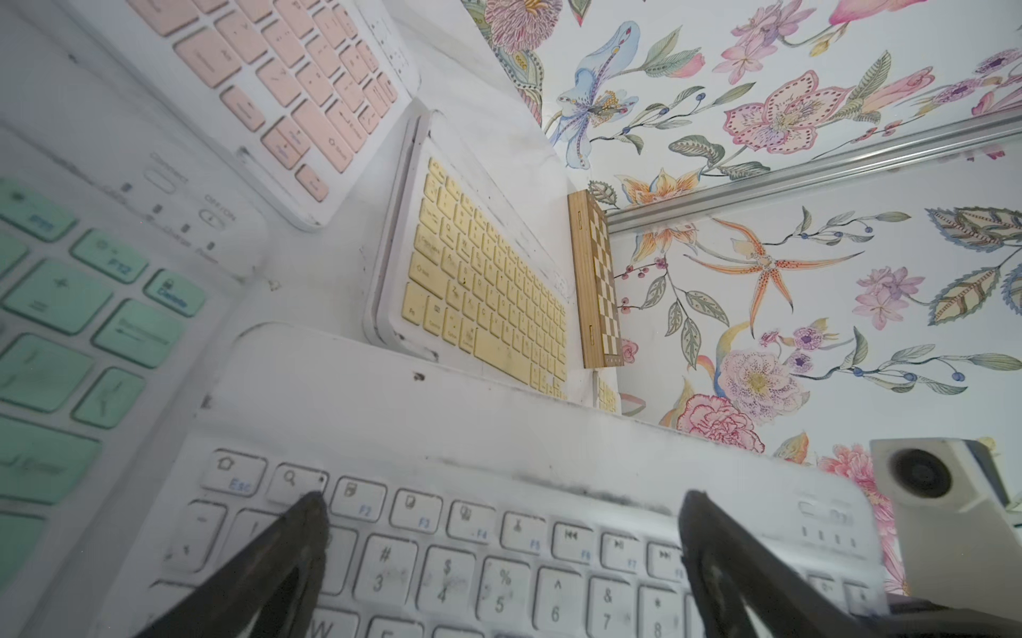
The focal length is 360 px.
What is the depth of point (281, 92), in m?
0.151
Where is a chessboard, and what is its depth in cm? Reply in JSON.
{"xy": [591, 237], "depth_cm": 50.6}
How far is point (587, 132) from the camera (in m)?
0.560
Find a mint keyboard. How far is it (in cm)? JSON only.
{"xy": [90, 291], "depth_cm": 9.7}
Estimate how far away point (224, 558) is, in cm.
8.2
